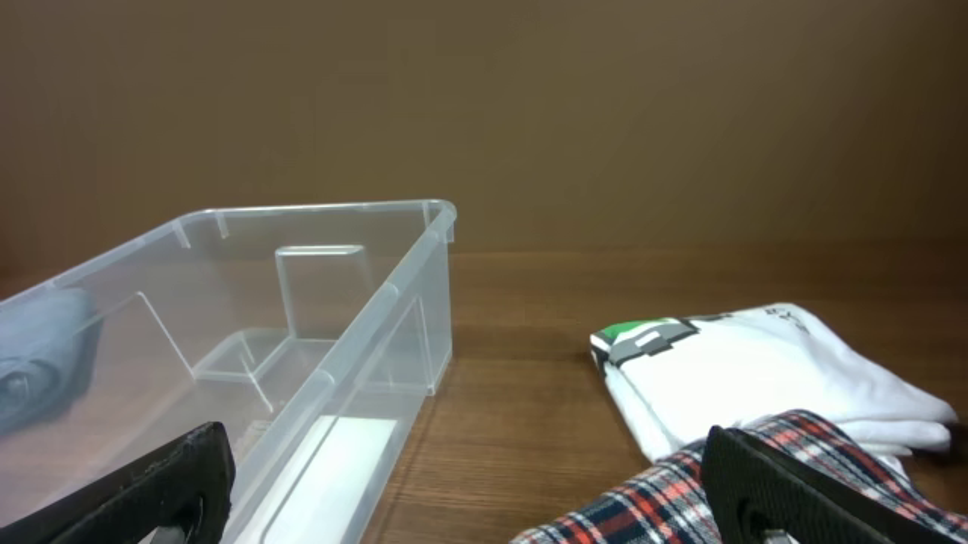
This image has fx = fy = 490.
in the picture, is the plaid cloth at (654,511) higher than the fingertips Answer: No.
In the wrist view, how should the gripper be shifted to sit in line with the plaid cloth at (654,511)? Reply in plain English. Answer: 78 mm to the right and 120 mm down to line up with the plaid cloth at (654,511).
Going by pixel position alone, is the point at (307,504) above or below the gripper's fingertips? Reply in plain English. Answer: In the picture, the point at (307,504) is below the gripper's fingertips.
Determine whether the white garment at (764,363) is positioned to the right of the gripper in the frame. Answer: yes
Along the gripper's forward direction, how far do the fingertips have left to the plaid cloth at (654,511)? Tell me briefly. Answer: 84 mm forward.
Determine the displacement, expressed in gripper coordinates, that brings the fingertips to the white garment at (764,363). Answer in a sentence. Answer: Measured from the fingertips in the gripper frame, the white garment at (764,363) lies 196 mm to the right, 128 mm down and 209 mm forward.
